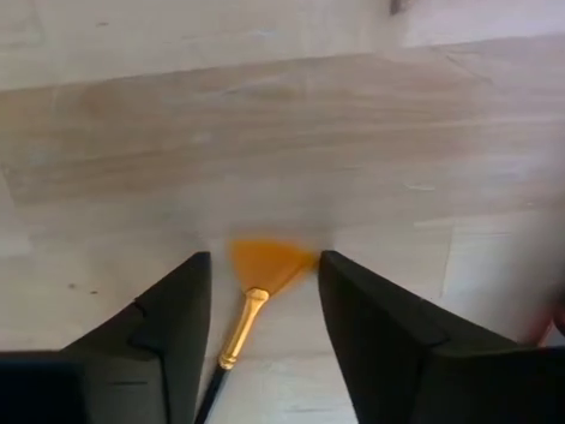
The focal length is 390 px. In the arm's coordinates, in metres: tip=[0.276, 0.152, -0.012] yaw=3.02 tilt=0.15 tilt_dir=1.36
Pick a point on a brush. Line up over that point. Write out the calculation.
Brush: at (251, 300)
Spot straight below the gripper: (274, 270)
Error right in the image ≈ -0.006 m
Error up in the image ≈ -0.009 m
Image right, in the arm's axes = (cos(yaw), sin(yaw)) = (cos(3.02), sin(3.02)) = (-0.993, 0.121)
Image up, in the arm's axes = (-sin(yaw), cos(yaw)) = (-0.121, -0.993)
Move = error right × image right + error up × image up = -0.006 × (-0.993, 0.121) + (-0.009) × (-0.121, -0.993) = (0.007, 0.008) m
Target = tip + move = (0.276, 0.152) + (0.007, 0.008) = (0.283, 0.160) m
Length of the move = √(0.007² + 0.008²) = 0.011 m
Already lined up (within 0.02 m)? 0.011 < 0.02, so yes
